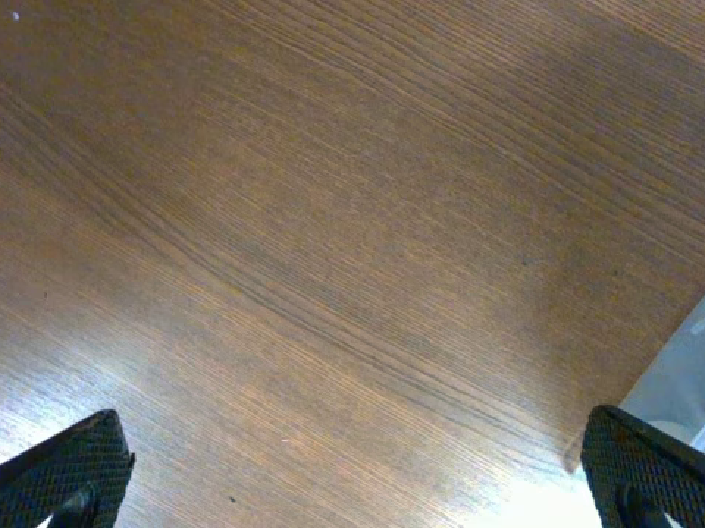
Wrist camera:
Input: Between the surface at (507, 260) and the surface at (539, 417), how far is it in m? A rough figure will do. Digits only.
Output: 0.11
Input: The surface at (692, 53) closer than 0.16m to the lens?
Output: no
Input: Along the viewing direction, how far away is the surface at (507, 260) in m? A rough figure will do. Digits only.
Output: 0.31
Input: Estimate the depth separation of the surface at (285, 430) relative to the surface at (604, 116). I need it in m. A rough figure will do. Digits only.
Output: 0.05
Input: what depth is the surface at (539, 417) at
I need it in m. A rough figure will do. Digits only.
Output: 0.31
